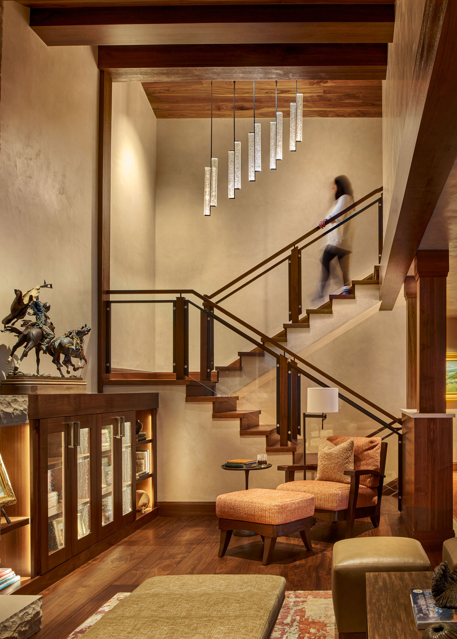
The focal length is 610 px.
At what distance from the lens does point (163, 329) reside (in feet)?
22.4

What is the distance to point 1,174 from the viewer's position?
442 centimetres

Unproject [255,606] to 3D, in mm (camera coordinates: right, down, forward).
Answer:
(110, 1167, 2490)

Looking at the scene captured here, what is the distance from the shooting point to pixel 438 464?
17.4ft

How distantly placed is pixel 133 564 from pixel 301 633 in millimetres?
1891

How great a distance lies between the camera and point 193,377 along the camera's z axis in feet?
22.1

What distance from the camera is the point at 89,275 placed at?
628 centimetres

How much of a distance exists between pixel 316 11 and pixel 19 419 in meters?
4.02

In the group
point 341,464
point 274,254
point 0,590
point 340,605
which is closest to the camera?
point 340,605

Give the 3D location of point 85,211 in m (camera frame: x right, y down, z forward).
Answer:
(-1.44, -1.09, 6.10)

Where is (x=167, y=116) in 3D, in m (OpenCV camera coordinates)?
(-0.96, -3.21, 9.50)

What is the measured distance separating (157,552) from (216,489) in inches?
61.7

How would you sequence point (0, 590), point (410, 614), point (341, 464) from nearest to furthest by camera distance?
point (410, 614) → point (0, 590) → point (341, 464)

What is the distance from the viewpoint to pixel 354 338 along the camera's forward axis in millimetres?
8327

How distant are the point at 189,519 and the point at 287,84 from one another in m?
5.78

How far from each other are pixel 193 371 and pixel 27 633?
363 centimetres

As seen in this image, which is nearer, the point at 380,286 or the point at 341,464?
the point at 341,464

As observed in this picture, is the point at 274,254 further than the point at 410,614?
Yes

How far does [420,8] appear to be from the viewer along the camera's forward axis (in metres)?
2.47

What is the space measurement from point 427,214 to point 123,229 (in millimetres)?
4664

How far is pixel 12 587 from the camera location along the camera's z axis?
151 inches

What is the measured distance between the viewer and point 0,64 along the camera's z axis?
12.0 feet

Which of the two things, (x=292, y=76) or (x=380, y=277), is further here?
(x=380, y=277)
